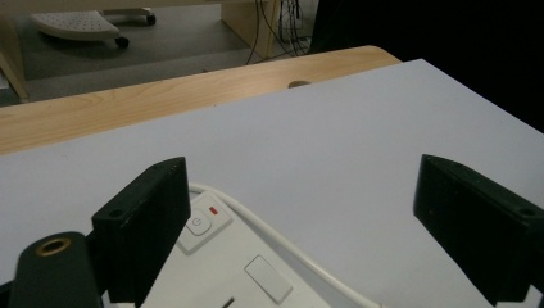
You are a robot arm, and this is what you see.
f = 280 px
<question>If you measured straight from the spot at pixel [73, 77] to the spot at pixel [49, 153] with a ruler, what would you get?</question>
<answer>roughly 1367 millimetres</answer>
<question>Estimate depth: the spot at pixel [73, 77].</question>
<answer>I'd say 1315 millimetres.</answer>
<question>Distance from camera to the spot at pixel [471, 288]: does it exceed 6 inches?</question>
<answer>Yes.</answer>
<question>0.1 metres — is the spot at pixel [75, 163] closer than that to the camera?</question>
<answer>No.</answer>
